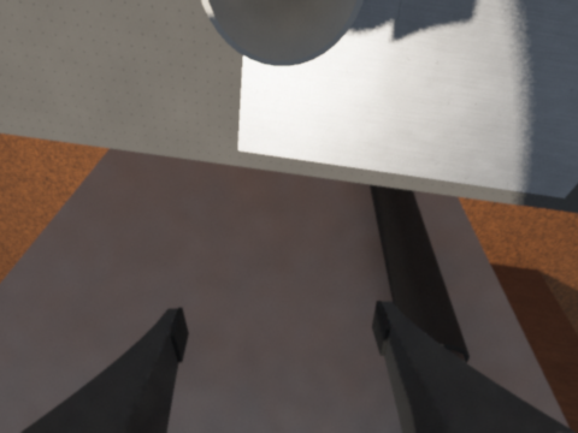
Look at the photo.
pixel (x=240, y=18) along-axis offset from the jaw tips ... 12.1 centimeters
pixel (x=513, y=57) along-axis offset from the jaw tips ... 17.2 centimeters
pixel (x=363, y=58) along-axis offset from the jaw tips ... 18.3 centimeters
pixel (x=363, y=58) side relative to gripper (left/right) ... Right
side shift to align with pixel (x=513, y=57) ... Right by 17.2 centimeters
